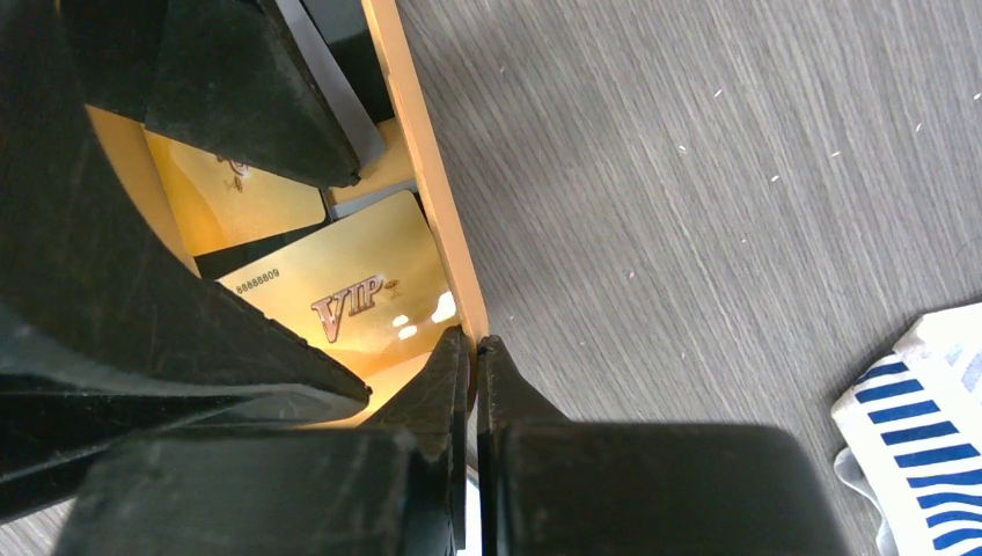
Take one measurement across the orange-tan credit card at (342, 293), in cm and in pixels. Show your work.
Real span ≈ 5.3 cm
Endpoints: (314, 233), (379, 371)
Apparent span = √((379 − 314)² + (371 − 233)²) = 153 px
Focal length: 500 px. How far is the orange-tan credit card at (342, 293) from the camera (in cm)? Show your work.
Depth = focal length × real span / apparent span = 500 × 5.3 / 153 = 17.3 cm
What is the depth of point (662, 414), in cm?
22.4
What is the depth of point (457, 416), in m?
0.086
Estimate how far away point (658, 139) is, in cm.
19.7
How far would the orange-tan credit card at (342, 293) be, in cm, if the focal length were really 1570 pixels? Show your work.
Depth = focal length × real span / apparent span = 1570 × 5.3 / 153 = 54.4 cm
